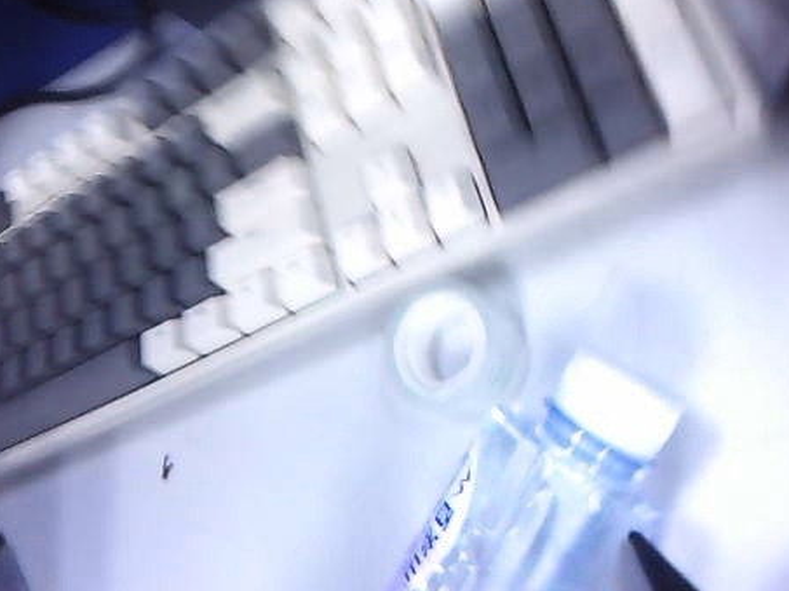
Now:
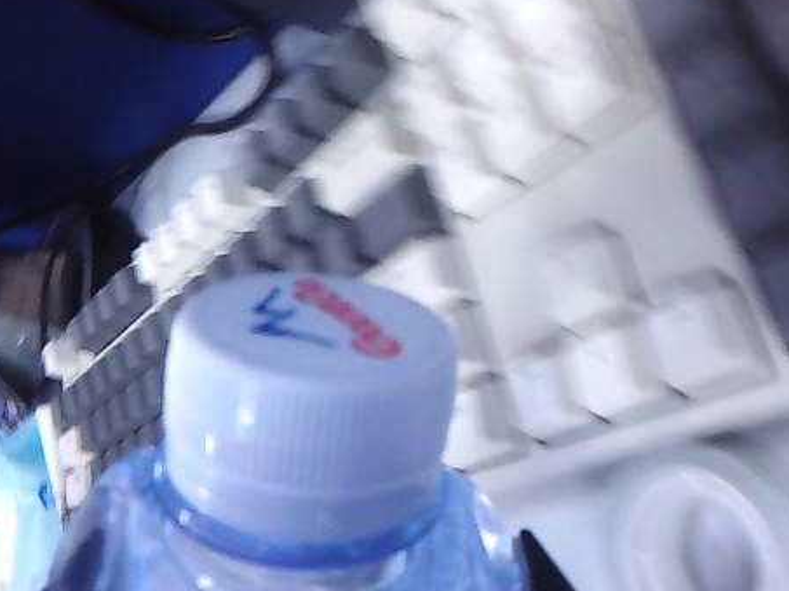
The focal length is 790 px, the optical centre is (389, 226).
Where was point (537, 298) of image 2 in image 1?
[361, 193]
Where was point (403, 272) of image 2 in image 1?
[267, 179]
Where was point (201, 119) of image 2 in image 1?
[49, 88]
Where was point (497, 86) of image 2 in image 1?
[350, 61]
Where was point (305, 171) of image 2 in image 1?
[195, 112]
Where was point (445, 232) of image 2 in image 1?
[301, 155]
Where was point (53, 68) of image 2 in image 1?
out of view
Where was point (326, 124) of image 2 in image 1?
[213, 82]
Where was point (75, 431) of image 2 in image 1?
out of view
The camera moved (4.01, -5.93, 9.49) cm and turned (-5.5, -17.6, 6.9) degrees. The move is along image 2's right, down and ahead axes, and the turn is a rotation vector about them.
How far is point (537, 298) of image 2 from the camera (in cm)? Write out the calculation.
In image 1: (361, 193)
Lens distortion: small
Without the rotation = (361, 193) rotated by (5.5, 17.6, -6.9) degrees = (601, 102)
Parallax in y = 102 - 298 = -196 px
Pixels from centre = 102 - 226 = -124 px
Depth = (focal length * move down - pixels from centre * move ahead) / parallax = (790 * (-5.93) - (-124) * 9.49) / (-196) = (-4684.7 - (-1176.76)) / (-196) = -3507.94 / (-196) = 17.9 cm
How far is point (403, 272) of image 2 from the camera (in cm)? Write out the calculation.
In image 1: (267, 179)
Lens distortion: small
Without the rotation = (267, 179) rotated by (5.5, 17.6, -6.9) degrees = (502, 102)
Parallax in y = 102 - 272 = -170 px
Pixels from centre = 102 - 226 = -124 px
Depth = (focal length * move down - pixels from centre * move ahead) / parallax = (790 * (-5.93) - (-124) * 9.49) / (-170) = (-4684.7 - (-1176.76)) / (-170) = -3507.94 / (-170) = 20.6 cm
